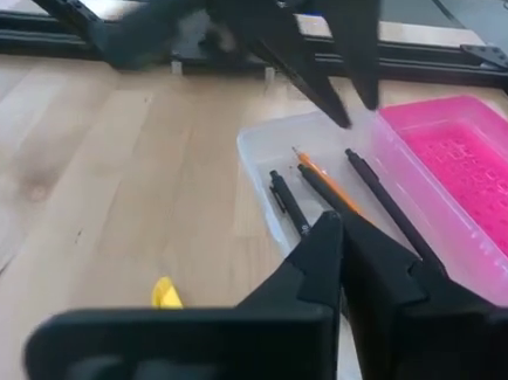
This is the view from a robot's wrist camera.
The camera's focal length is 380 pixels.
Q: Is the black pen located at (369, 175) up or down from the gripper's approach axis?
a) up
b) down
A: b)
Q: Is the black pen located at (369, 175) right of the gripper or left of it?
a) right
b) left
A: a)
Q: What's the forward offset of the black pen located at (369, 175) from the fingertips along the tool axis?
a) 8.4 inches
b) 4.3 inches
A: a)
